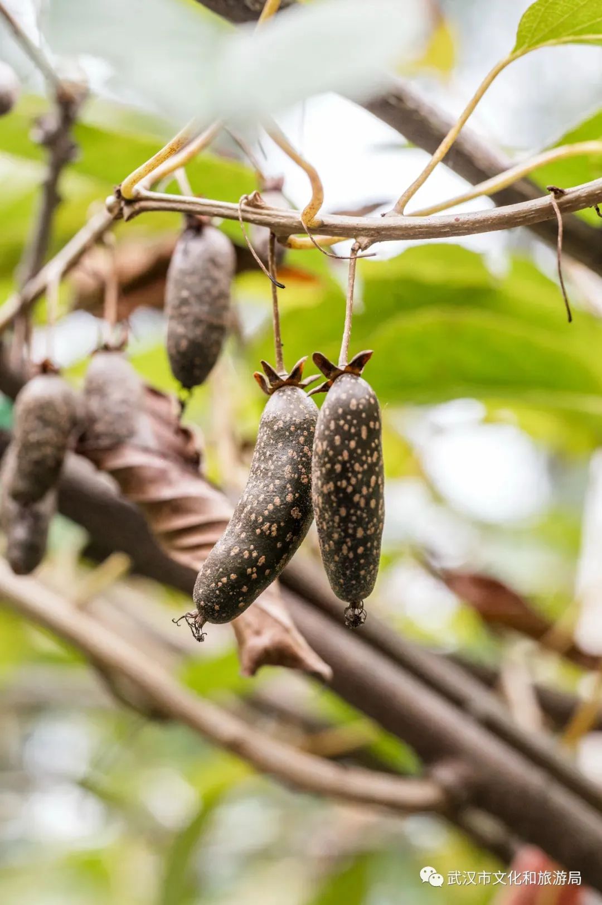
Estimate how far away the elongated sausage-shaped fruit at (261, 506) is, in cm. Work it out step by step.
Edge pixels: (305, 358), (229, 622)
Actual span ≈ 4.0 cm
Span in the image = √((305 − 229)² + (622 − 358)²) = 275 px
Focal length ≈ 2160 px
Depth = focal length × actual span ÷ span in the image = 2160 × 4.0 ÷ 275 = 31.4 cm
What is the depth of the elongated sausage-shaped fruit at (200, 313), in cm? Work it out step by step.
Edge pixels: (205, 221), (186, 390)
Actual span ≈ 2.9 cm
Span in the image = √((205 − 186)² + (390 − 221)²) = 170 px
Depth = focal length × actual span ÷ span in the image = 2160 × 2.9 ÷ 170 = 36.8 cm
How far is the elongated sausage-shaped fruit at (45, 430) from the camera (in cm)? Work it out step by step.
Edge pixels: (47, 372), (37, 502)
Actual span ≈ 2.3 cm
Span in the image = √((47 − 37)² + (502 − 372)²) = 130 px
Depth = focal length × actual span ÷ span in the image = 2160 × 2.3 ÷ 130 = 38.2 cm
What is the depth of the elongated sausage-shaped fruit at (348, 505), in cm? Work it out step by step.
Edge pixels: (343, 365), (353, 626)
Actual span ≈ 3.8 cm
Span in the image = √((353 − 343)² + (626 − 365)²) = 261 px
Depth = focal length × actual span ÷ span in the image = 2160 × 3.8 ÷ 261 = 31.4 cm
